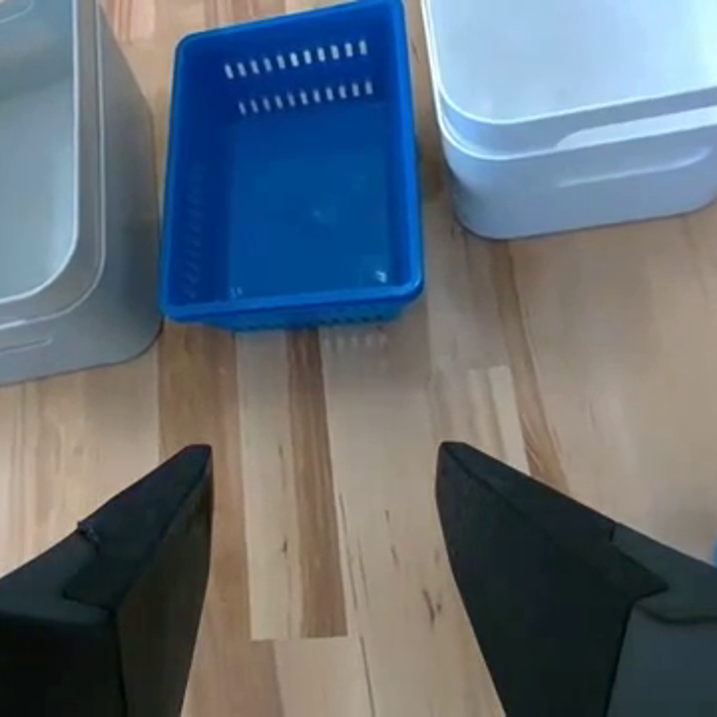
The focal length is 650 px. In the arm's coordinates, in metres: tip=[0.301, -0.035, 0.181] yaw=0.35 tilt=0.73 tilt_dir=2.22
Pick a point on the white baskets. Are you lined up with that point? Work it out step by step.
White baskets: at (628, 120)
Where the gripper would land if lowered straight down: (410, 550)
Gap right in the image ≈ 0.091 m
Gap up in the image ≈ 0.136 m
Image right, in the arm's axes = (cos(yaw), sin(yaw)) = (cos(0.35), sin(0.35)) = (0.939, 0.343)
Image up, in the arm's axes = (-sin(yaw), cos(yaw)) = (-0.343, 0.939)
Move = gap right · image right + gap up · image up = 0.091 · (0.939, 0.343) + 0.136 · (-0.343, 0.939) = (0.039, 0.159) m
Goal = tip + move = (0.301, -0.035) + (0.039, 0.159) = (0.340, 0.124) m
Length of the move = √(0.039² + 0.159²) = 0.164 m
Lined up (within 0.02 m)? 0.164 ≥ 0.02, so no
